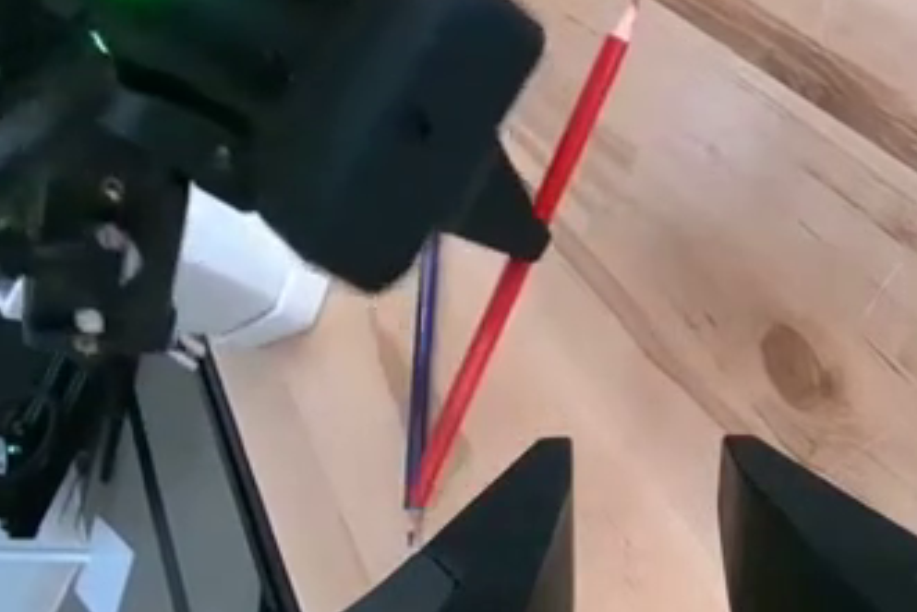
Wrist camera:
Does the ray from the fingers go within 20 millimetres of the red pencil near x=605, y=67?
No
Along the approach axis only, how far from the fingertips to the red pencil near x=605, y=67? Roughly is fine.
0.16 metres
